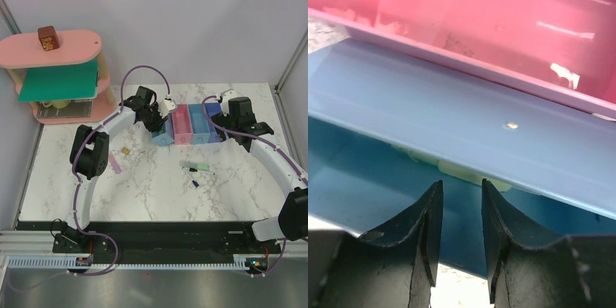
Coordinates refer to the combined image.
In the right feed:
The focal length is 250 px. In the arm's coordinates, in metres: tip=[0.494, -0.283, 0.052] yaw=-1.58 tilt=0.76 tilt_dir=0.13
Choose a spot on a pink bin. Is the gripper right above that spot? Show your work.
Pink bin: at (512, 38)
Spot straight below the gripper: (468, 174)
Offset right in the image ≈ 0.029 m
Offset up in the image ≈ 0.092 m
Image right, in the arm's axes = (cos(yaw), sin(yaw)) = (cos(-1.58), sin(-1.58)) = (-0.009, -1.000)
Image up, in the arm's axes = (-sin(yaw), cos(yaw)) = (1.000, -0.009)
Move = offset right × image right + offset up × image up = 0.029 × (-0.009, -1.000) + 0.092 × (1.000, -0.009) = (0.092, -0.030) m
New position = tip + move = (0.494, -0.283) + (0.092, -0.030) = (0.586, -0.313) m
Distance to move = √(0.092² + (-0.030)²) = 0.097 m
Lined up (within 0.02 m)? 0.097 ≥ 0.02, so no
